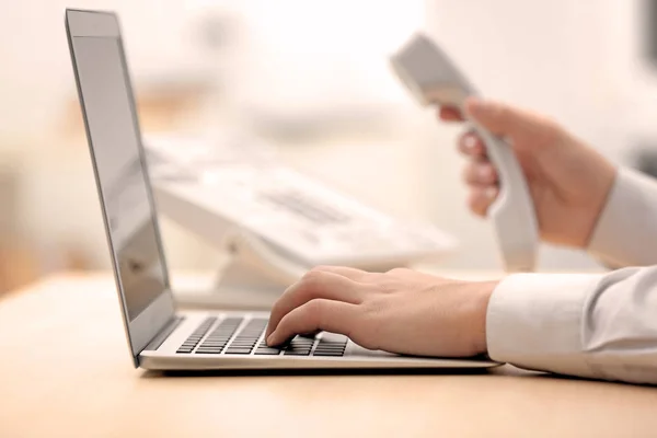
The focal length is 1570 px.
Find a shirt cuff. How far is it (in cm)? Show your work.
Location: (540, 322)
Endpoints: (488, 354), (599, 279)
Span in the image = √((599 − 488)² + (354 − 279)²) = 134 px
Real span ≈ 8.0 cm
Distance = focal length × real span ÷ span in the image = 1570 × 8.0 ÷ 134 = 93.7 cm
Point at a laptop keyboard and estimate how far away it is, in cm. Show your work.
Location: (255, 341)
Endpoints: (189, 336), (345, 347)
Span in the image = √((345 − 189)² + (347 − 336)²) = 156 px
Real span ≈ 10.0 cm
Distance = focal length × real span ÷ span in the image = 1570 × 10.0 ÷ 156 = 100.6 cm
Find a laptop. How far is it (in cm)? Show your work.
Location: (148, 255)
Endpoints: (66, 12), (269, 367)
Span in the image = √((269 − 66)² + (367 − 12)²) = 409 px
Real span ≈ 26.5 cm
Distance = focal length × real span ÷ span in the image = 1570 × 26.5 ÷ 409 = 101.7 cm
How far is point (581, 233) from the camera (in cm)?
142.5
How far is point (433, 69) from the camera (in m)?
1.328
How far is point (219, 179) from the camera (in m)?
1.369
